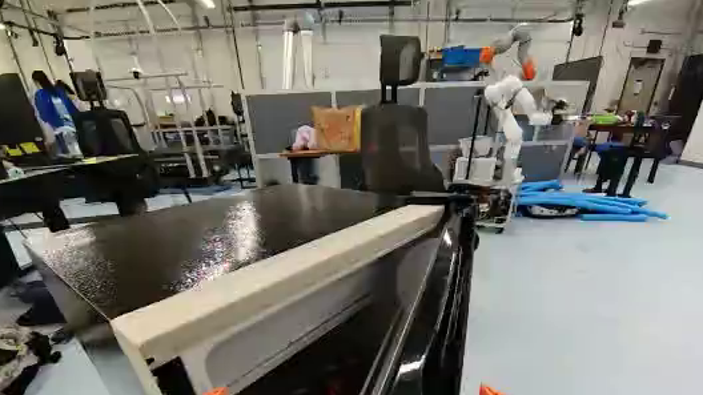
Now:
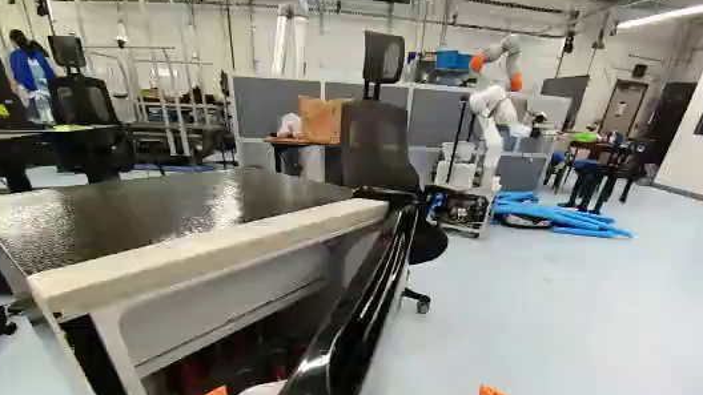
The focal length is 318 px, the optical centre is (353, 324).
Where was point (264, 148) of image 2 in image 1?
[280, 162]
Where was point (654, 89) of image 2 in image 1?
[672, 64]
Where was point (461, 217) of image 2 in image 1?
[483, 212]
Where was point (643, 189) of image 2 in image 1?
[671, 167]
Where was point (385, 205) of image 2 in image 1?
[439, 210]
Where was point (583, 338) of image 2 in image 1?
[631, 330]
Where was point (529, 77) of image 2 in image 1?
[540, 64]
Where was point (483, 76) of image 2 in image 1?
[494, 68]
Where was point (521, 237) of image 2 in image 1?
[548, 227]
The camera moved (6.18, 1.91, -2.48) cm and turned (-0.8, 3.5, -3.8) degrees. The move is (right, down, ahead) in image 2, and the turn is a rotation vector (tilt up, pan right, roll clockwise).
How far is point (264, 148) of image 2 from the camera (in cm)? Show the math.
In image 1: (280, 162)
Lens distortion: small
Without the rotation = (280, 162) rotated by (0.8, -3.5, 3.8) degrees = (270, 149)
Shift in x = 270 − 264 = 6 px, too small to triangulate
Estimated depth ≈ 314.4 cm
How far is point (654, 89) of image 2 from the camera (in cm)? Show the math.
In image 1: (672, 64)
Lens distortion: too large to triangulate
Estimated depth ≈ 609.2 cm
